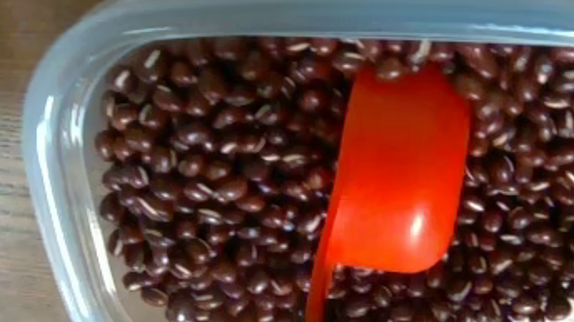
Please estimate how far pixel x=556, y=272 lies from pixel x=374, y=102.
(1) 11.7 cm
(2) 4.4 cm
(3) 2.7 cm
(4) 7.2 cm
4
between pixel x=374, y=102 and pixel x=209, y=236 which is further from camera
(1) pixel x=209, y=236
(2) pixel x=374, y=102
1
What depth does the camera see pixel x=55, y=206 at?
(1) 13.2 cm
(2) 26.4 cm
1
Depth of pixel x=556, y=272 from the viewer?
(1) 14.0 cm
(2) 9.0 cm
1
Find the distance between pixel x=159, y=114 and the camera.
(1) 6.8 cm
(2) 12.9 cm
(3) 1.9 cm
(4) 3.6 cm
2
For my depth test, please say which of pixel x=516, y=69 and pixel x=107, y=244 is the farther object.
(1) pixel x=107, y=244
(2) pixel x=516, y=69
1
